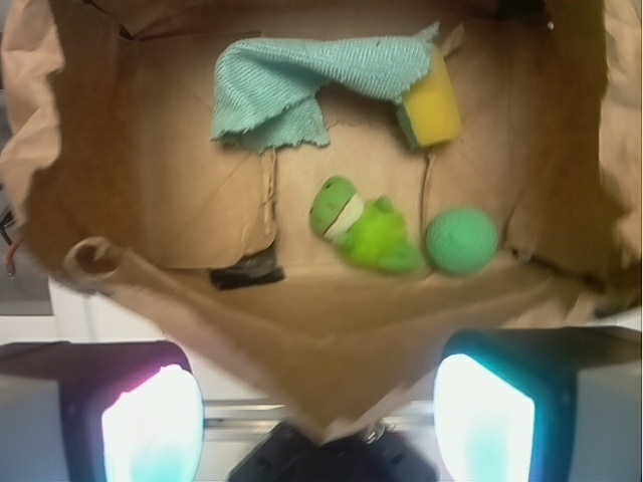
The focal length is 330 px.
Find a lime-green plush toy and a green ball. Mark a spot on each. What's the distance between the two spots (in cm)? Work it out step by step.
Lime-green plush toy: at (368, 225), depth: about 21.1 cm
Green ball: at (462, 242), depth: about 20.3 cm
Offset across the image: about 5.9 cm
Depth offset = 21.1 - 20.3 = 0.8 cm
Distance = sqrt(offset across the image^2 + depth offset^2) = sqrt(5.9^2 + 0.8^2) = 6.0 cm
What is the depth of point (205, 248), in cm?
25.2
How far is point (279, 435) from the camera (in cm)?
22.9
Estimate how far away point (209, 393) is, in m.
0.237
